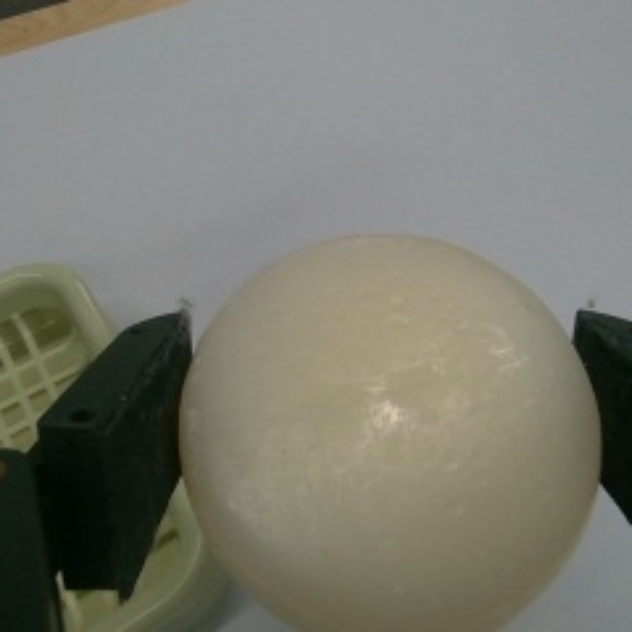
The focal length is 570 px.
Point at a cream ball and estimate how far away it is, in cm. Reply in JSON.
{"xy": [393, 427], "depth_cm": 7.3}
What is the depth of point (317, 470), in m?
0.07
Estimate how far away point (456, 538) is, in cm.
6.9
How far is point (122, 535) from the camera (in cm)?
7.0
